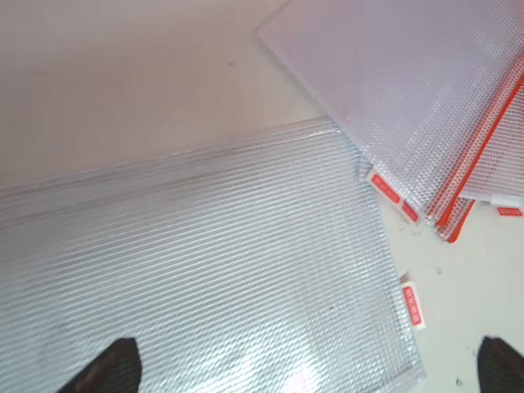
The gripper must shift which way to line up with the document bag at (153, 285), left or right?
Left, no doubt.

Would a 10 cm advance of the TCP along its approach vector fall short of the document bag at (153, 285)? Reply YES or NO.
NO

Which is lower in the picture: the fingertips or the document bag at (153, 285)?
The fingertips are lower in the picture.

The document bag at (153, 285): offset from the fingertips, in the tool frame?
It's 8.0 cm to the left, 5.3 cm down and 7.7 cm forward.

